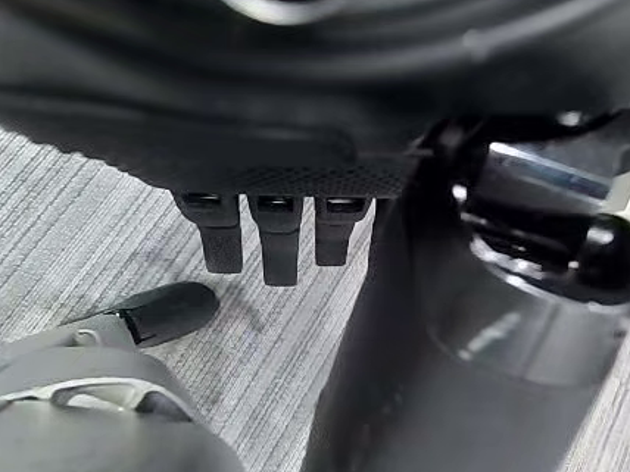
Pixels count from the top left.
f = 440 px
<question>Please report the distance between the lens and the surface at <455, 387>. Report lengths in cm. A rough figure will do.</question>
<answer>~6 centimetres</answer>
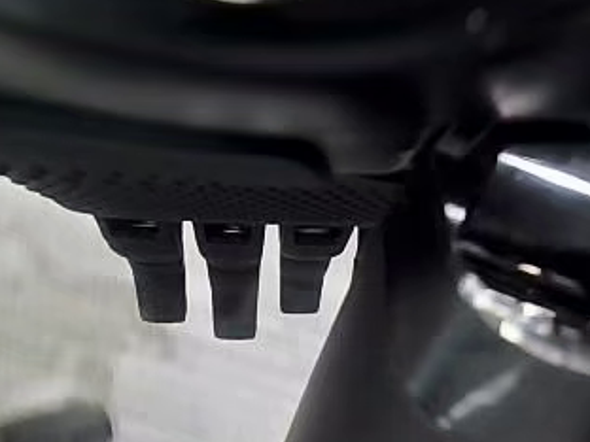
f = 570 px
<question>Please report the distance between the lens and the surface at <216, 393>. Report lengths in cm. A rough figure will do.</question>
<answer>~61 centimetres</answer>
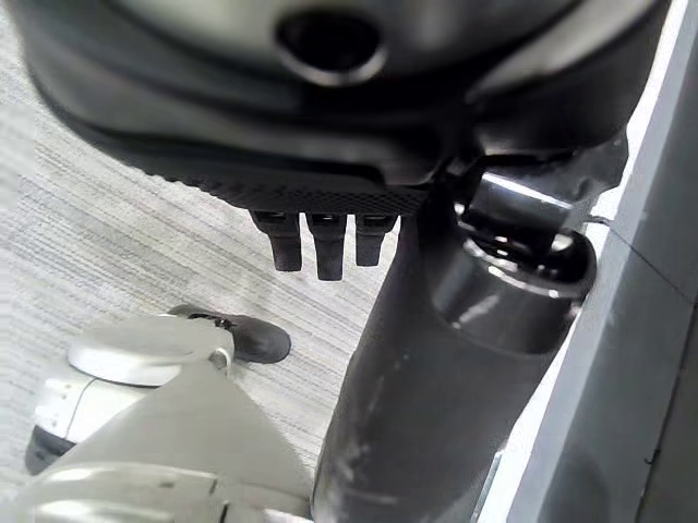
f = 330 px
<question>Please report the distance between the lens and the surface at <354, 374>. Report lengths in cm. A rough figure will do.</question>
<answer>~9 centimetres</answer>
